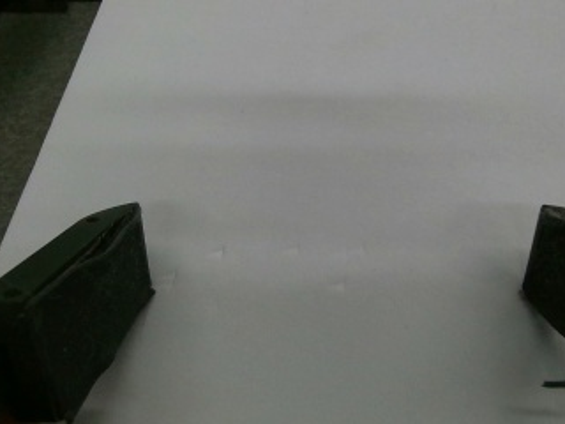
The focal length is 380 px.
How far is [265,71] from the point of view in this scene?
17.8cm

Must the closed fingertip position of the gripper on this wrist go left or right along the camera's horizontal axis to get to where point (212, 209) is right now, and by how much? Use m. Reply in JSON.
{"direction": "left", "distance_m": 0.041}

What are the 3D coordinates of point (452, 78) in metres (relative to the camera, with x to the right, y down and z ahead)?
(0.078, -0.061, 0.171)

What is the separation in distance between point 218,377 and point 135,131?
0.352 feet

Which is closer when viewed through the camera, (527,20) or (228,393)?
(228,393)

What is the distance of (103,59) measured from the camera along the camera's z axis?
0.616ft

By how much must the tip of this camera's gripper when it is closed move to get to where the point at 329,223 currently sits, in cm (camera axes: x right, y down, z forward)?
(0.3, -0.2, 3.1)

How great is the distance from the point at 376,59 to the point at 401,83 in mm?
18

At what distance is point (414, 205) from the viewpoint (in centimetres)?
14.5

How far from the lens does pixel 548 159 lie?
15.1cm

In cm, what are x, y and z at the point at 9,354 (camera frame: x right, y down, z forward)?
(-4.5, 2.3, 6.4)

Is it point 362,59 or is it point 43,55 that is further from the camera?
point 43,55

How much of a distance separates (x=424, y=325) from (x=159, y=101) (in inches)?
5.65

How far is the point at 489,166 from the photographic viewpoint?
0.151m

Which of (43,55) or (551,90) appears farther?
(43,55)

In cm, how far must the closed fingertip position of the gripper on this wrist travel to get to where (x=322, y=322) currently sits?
3.4

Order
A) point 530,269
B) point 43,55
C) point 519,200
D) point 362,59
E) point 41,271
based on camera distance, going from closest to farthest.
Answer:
1. point 41,271
2. point 530,269
3. point 519,200
4. point 362,59
5. point 43,55

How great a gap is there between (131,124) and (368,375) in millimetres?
139

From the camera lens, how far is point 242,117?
167 mm

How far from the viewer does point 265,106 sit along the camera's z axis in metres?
0.169

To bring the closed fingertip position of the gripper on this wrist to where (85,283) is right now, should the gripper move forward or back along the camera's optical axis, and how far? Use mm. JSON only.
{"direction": "back", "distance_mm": 35}

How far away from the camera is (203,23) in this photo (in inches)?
7.67

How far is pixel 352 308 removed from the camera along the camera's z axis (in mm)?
129

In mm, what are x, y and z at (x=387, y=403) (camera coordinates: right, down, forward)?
(33, 59, 117)

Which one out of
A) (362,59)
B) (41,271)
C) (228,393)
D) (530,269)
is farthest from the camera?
(362,59)

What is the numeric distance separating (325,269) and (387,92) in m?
0.087

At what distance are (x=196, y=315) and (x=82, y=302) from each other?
5.9 centimetres
